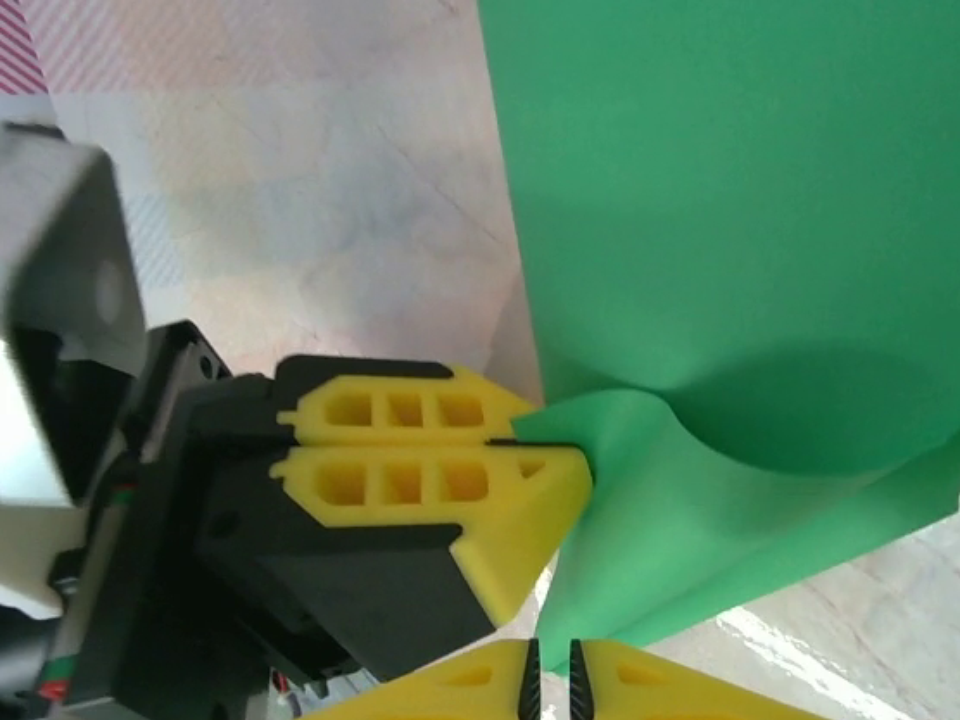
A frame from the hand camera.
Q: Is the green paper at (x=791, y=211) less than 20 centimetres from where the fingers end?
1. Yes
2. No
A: 1.
